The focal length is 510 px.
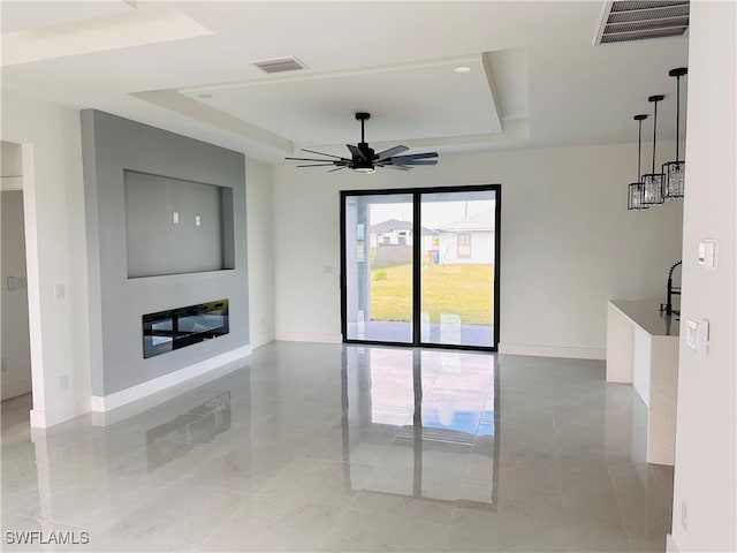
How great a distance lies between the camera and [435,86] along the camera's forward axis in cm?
429

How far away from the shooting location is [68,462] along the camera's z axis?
12.0ft

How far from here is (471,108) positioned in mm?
5012

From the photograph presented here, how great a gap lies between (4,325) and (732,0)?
6.21 meters

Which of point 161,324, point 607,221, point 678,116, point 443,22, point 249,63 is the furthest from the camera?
point 607,221

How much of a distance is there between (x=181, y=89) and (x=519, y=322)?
5.07 m

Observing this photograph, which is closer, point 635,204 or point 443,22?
point 443,22

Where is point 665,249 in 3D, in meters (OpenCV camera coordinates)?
(3.74, -0.34, 6.43)

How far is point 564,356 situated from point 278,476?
15.4 ft

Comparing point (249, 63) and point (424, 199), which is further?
point (424, 199)

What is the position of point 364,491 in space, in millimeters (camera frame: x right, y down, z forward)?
(-25, 1352, 3211)

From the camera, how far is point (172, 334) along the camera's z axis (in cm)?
569

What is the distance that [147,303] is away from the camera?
5332 mm

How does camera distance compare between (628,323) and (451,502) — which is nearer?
(451,502)

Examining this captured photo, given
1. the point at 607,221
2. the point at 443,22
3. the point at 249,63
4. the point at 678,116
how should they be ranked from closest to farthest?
1. the point at 443,22
2. the point at 249,63
3. the point at 678,116
4. the point at 607,221

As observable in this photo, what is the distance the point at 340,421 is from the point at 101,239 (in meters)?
2.76

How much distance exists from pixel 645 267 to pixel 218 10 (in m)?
5.91

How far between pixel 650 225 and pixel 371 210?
12.4 ft

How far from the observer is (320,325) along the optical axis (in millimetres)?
7988

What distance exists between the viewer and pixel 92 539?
8.89ft

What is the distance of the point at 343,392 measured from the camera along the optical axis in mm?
5340

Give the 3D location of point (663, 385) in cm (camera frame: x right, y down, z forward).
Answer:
(205, 75, 354)

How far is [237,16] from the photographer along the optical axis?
2785mm
